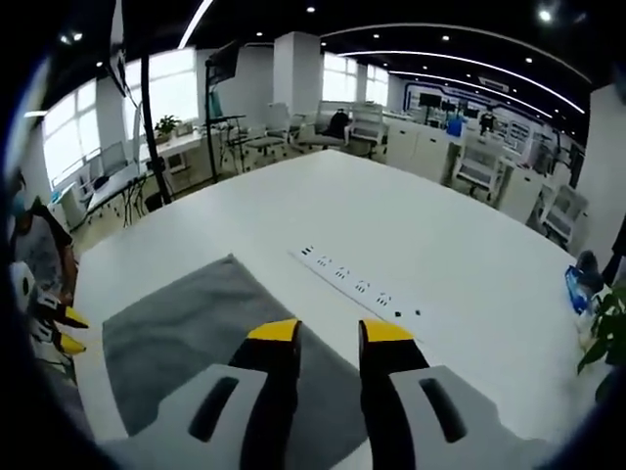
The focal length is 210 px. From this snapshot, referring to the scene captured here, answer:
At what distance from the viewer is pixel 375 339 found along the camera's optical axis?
0.086 meters

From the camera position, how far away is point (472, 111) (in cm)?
374.5

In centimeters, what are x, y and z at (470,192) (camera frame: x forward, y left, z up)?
(204.8, -180.5, 44.5)

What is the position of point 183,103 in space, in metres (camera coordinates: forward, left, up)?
(2.847, 2.800, 2.501)

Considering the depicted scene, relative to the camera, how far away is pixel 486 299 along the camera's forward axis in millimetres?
279

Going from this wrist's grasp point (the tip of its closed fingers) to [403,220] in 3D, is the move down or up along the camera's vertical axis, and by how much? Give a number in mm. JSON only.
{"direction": "up", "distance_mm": 75}

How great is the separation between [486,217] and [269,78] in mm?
5166

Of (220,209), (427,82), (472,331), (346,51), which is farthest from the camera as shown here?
(427,82)

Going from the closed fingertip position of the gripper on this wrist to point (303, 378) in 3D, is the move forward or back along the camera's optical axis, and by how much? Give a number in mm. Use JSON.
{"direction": "forward", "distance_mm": 73}

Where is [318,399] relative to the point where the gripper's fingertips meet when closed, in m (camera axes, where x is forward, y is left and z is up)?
(0.050, 0.017, -0.142)

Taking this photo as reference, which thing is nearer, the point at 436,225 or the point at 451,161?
the point at 436,225

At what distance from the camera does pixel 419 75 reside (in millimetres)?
4882

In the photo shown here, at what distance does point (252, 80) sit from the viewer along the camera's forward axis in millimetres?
3611

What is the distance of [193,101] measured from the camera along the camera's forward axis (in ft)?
9.826

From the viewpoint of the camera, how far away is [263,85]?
3.839m

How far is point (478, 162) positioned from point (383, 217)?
6.851 ft

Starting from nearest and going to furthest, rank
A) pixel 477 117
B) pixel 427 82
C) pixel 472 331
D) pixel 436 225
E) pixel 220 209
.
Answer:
pixel 472 331
pixel 436 225
pixel 220 209
pixel 477 117
pixel 427 82

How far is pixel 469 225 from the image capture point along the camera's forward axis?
47.3cm

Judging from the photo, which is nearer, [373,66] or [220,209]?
[220,209]

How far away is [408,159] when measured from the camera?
2295 mm

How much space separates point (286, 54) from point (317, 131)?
2.433m

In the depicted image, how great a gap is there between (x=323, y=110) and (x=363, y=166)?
7.567 ft

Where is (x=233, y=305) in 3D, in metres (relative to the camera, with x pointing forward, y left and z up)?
(0.284, 0.140, -0.118)

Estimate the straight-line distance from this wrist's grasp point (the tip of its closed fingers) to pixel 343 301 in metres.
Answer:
0.182

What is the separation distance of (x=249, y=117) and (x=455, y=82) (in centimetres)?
604.7

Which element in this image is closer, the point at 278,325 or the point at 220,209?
the point at 278,325

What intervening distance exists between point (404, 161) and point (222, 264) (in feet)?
8.188
